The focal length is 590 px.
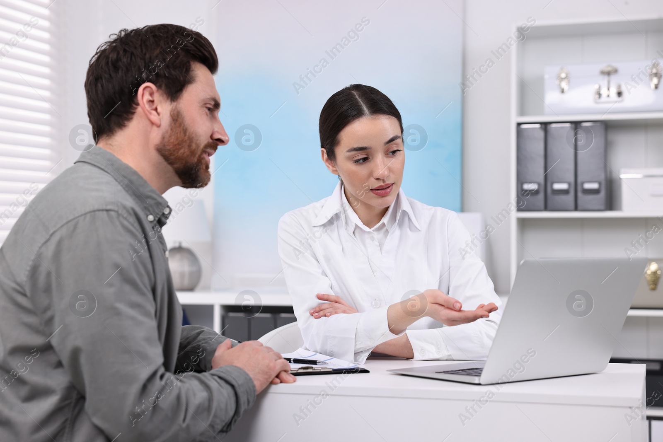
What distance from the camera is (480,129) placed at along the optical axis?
10.2 ft

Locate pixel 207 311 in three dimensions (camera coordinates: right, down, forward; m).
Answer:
(-0.69, 0.50, 3.27)

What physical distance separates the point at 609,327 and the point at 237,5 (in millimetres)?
2843

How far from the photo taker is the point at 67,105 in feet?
11.3

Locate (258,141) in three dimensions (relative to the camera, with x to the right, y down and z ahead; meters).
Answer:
(-0.40, -0.44, 3.27)

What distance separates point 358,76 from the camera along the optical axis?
10.5ft

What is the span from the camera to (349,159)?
1.72m

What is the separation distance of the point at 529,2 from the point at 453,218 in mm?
1821

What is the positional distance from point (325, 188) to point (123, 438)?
2.37 metres

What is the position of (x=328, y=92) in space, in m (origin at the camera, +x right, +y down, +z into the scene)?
(-0.01, -0.70, 3.21)

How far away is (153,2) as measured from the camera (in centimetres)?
351

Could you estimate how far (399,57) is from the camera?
3141 mm

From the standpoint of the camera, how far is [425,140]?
10.1 feet

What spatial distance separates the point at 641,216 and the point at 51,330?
2.52 metres

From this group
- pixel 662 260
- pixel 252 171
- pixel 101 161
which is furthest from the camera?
pixel 252 171

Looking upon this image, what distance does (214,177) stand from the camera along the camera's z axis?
3.31 m

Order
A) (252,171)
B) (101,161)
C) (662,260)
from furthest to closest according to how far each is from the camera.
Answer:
(252,171)
(662,260)
(101,161)

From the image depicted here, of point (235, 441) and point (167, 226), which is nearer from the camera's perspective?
point (235, 441)

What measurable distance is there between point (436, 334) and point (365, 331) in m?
0.18

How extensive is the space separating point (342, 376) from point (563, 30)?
7.90ft

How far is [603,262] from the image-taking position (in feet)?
3.35

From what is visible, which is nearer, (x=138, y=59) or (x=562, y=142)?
(x=138, y=59)
